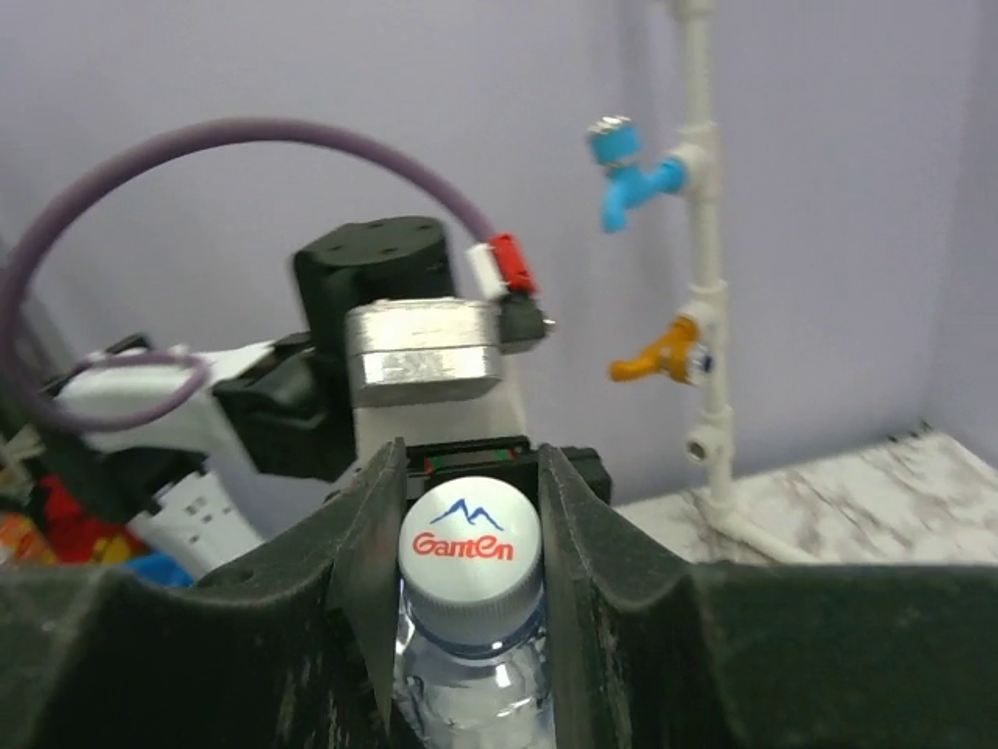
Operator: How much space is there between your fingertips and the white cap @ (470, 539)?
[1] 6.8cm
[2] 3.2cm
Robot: [2] 3.2cm
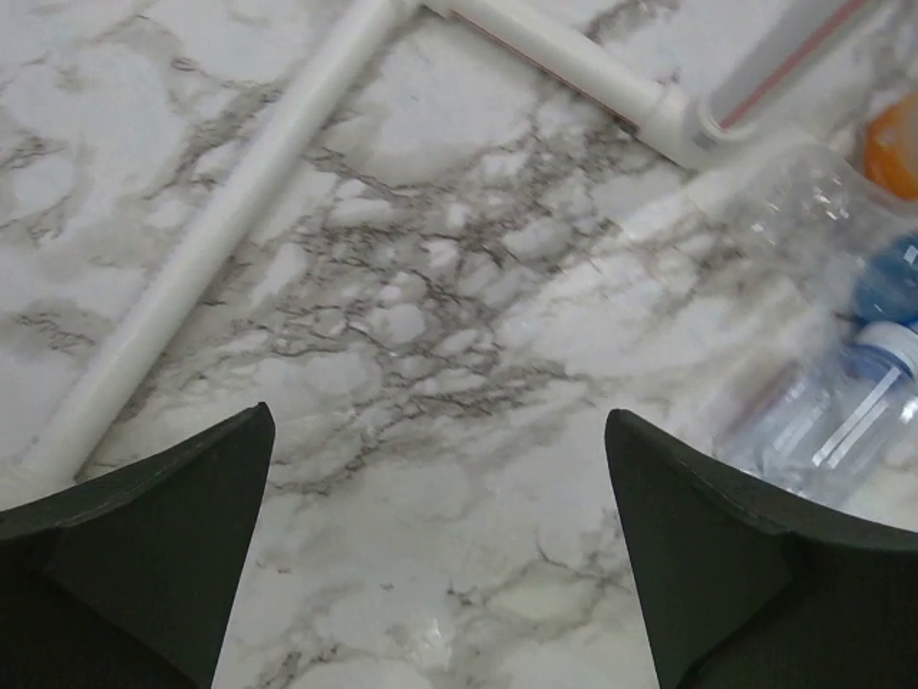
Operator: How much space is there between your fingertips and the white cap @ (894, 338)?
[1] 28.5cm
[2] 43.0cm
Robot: [1] 28.5cm
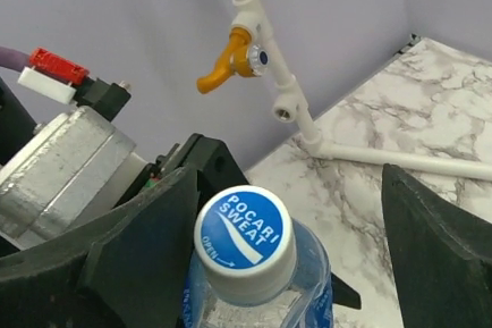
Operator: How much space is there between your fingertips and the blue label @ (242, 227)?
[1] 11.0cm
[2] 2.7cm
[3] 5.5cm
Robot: [2] 2.7cm
